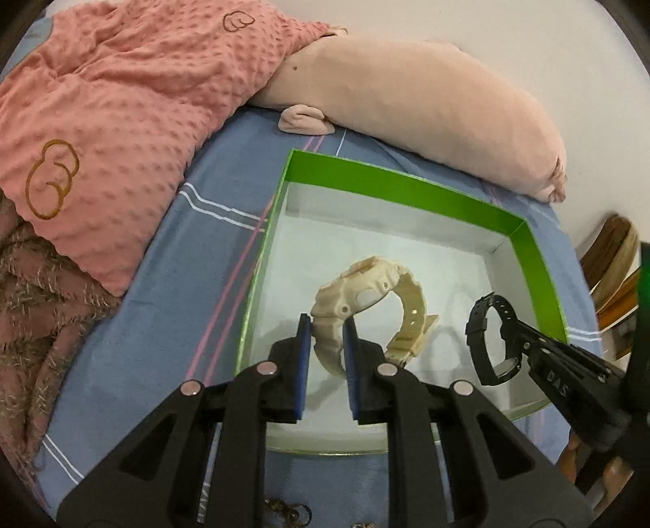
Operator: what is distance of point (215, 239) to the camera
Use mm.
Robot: Around 214 mm
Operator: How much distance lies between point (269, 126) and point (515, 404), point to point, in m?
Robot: Around 0.489 m
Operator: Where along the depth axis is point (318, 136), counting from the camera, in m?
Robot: Around 0.350 m
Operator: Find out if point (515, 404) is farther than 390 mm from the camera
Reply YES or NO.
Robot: NO
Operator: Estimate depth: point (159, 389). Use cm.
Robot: Around 13.3 cm
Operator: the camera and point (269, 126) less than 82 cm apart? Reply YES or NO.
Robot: YES
